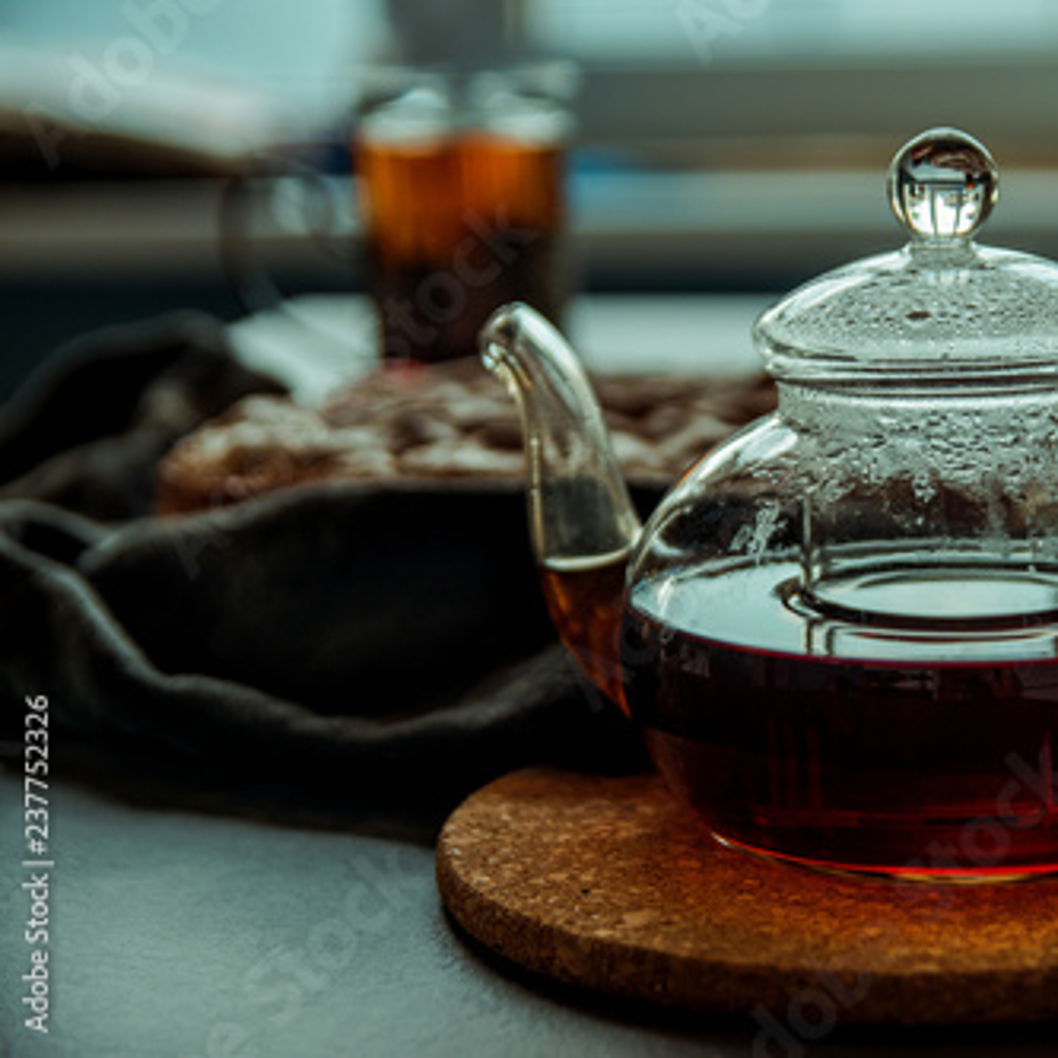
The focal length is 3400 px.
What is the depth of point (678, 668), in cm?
70.0
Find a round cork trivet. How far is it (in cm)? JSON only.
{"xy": [913, 942], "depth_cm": 64.6}
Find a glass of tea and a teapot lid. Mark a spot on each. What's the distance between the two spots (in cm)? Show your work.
Glass of tea: pixel (462, 208), depth ≈ 134.3 cm
Teapot lid: pixel (948, 293), depth ≈ 69.8 cm
Difference in the image plane ≈ 18.1 cm
Depth difference = 134.3 - 69.8 = 64.5 cm
Distance = √(difference in the image plane² + depth difference²) = √(18.1² + 64.5²) = 67.0 cm
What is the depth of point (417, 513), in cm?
83.8
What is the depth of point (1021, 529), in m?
0.699
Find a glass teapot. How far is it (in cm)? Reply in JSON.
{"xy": [957, 570], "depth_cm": 70.6}
